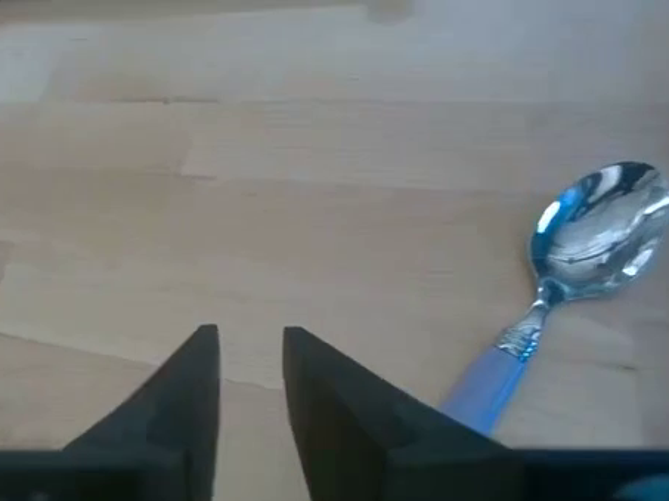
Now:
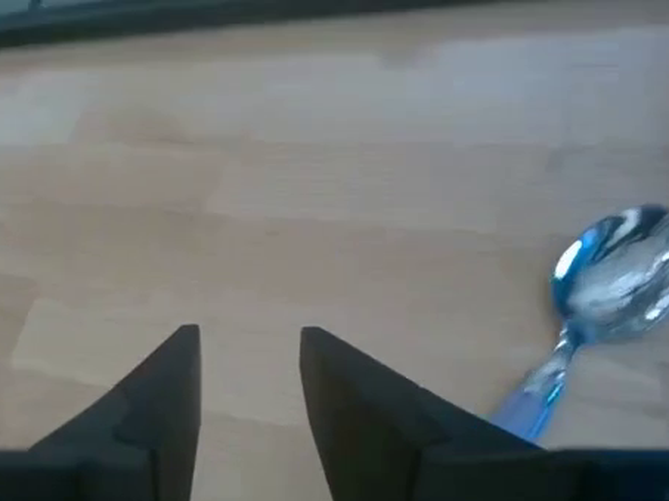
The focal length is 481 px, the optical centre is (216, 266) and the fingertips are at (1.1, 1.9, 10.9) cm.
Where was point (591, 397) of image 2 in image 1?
[564, 355]
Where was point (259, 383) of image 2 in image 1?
[236, 346]
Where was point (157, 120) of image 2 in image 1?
[136, 78]
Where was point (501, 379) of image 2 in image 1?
[476, 336]
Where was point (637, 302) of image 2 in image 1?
[615, 258]
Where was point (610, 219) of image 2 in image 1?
[592, 176]
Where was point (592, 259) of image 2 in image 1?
[573, 215]
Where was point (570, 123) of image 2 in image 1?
[558, 80]
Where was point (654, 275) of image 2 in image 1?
[634, 231]
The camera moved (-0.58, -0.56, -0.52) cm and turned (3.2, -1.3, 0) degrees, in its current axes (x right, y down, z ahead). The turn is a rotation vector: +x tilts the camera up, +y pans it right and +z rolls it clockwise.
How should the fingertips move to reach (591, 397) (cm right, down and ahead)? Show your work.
Same point in image 1: (564, 355)
Lens distortion: small, but there's too little parallax to triangulate reliably
Estimated depth ≈ 15.9 cm
Right of the camera ≈ 12.6 cm
Down from the camera ≈ 4.4 cm
From the fingertips = (right, down, depth) - fingertips = (12.6, 4.4, 15.9) - (1.1, 1.9, 10.9) = (11.5, 2.5, 5.0) cm
Would the fingertips close on that exact spot? no
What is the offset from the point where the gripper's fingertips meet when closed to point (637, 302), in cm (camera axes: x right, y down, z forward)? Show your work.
Same point in image 1: (615, 258)
Lens distortion: small
Without the rotation = (615, 258) rotated by (-3.2, 1.3, 0) degrees = (634, 285)
Shift in y = 285 - 302 = -17 px
Pixels from centre = 285 - 266 = 19 px
Depth = (focal length × move down - pixels from centre × move ahead) / shift = (481 × (-0.56) - 19 × (-0.52)) / (-17) = (-269.36 - (-9.88)) / (-17) = -259.48 / (-17) = 15.3 cm
Right of the camera ≈ 13.6 cm
Down from the camera ≈ 1.1 cm
From the fingertips = (right, down, depth) - fingertips = (13.6, 1.1, 15.3) - (1.1, 1.9, 10.9) = (12.5, -0.8, 4.4) cm
Would the fingertips close on that exact spot? no
